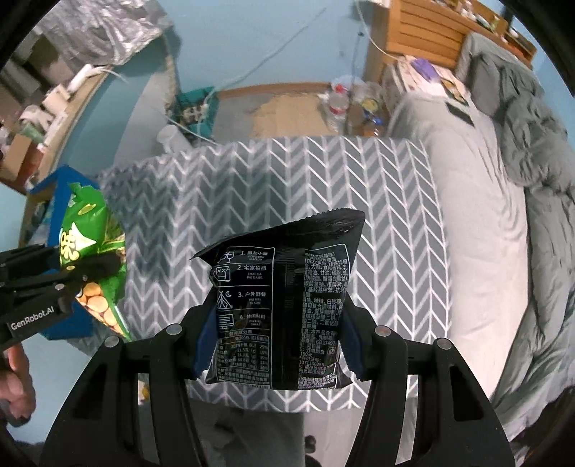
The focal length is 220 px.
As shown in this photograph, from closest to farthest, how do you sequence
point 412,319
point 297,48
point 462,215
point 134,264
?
1. point 412,319
2. point 134,264
3. point 462,215
4. point 297,48

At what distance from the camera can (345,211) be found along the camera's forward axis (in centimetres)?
10.8

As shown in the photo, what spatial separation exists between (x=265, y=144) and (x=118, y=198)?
0.286 metres

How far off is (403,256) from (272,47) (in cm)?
123.6

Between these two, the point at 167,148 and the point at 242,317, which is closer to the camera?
the point at 242,317

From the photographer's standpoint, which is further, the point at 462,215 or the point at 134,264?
the point at 462,215

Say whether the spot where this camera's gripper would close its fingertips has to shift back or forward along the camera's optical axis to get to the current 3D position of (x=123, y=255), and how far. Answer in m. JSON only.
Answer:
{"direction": "forward", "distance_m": 0.027}

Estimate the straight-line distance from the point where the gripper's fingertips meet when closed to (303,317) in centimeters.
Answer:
4.0

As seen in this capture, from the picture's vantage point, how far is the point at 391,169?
0.931ft

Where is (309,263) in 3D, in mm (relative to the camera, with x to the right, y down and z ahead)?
(13, 13, 94)

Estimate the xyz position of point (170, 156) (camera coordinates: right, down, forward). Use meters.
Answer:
(-0.188, -0.133, 0.335)

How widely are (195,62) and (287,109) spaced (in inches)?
25.25

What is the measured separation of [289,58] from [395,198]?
1176 millimetres

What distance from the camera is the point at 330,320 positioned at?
0.090 m

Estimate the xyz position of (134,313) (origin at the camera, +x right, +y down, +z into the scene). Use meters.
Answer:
(-0.224, 0.125, 0.275)

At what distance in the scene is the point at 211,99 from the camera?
1167mm

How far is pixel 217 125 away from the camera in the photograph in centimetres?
120.3

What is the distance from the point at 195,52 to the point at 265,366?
55.52 inches

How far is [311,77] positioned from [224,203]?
1248 millimetres

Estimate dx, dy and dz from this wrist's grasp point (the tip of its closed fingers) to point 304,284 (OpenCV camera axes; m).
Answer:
(0.010, -0.014, -0.037)

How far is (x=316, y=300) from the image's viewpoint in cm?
9.1

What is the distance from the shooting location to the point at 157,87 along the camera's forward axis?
3.058 feet

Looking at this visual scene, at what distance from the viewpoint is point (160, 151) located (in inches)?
42.05

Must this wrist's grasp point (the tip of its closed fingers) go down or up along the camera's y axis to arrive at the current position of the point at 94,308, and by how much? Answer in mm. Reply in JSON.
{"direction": "down", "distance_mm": 34}

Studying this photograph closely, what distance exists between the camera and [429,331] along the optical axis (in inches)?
8.74

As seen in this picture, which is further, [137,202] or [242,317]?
[137,202]

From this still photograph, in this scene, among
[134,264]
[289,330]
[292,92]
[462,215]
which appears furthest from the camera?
[292,92]
